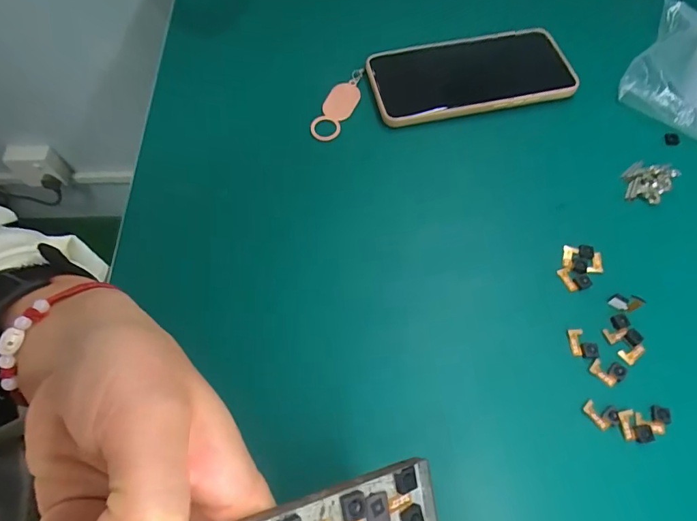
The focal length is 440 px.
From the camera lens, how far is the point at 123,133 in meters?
0.837

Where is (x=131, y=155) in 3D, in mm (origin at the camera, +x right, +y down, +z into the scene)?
(-436, -212, 886)

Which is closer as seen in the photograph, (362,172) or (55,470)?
(55,470)

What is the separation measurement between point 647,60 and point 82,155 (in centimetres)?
98.1

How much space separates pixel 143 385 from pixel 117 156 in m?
0.916

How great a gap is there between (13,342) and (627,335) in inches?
12.74

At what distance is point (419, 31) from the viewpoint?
0.342 metres

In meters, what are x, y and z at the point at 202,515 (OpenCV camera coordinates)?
(-0.045, 0.079, 0.137)

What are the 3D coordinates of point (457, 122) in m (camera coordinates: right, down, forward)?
(0.087, -0.109, 0.349)

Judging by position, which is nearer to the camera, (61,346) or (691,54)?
(61,346)

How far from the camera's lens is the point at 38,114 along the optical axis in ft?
2.869

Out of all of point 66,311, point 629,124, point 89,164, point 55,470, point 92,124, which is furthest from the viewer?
point 89,164

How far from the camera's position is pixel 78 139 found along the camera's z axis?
0.892 metres

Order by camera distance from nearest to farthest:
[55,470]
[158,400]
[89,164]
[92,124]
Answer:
1. [158,400]
2. [55,470]
3. [92,124]
4. [89,164]

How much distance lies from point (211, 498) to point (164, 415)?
0.112 ft

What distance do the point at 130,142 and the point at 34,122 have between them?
0.221 metres

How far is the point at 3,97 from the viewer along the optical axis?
0.865 m

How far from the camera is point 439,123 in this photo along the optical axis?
348mm

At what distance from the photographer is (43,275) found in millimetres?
218

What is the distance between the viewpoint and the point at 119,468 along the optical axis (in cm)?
11.1

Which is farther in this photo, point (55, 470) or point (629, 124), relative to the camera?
point (629, 124)

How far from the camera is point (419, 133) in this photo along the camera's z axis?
1.152 ft

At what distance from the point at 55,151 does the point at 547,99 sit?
38.04 inches
